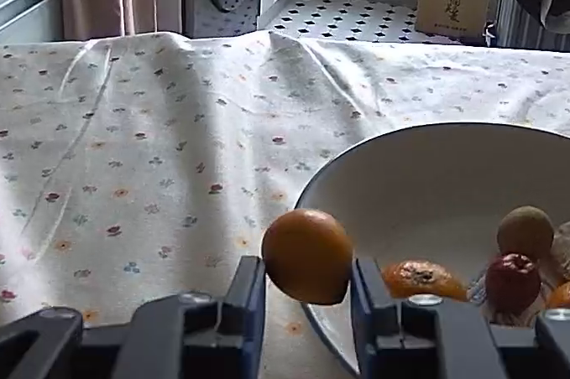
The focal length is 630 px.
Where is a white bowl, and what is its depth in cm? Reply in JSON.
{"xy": [432, 190], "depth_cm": 30.7}
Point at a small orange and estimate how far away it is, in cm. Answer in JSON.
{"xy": [306, 246], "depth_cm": 14.3}
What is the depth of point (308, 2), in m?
2.771
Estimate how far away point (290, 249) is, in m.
0.143
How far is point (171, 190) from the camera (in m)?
0.321
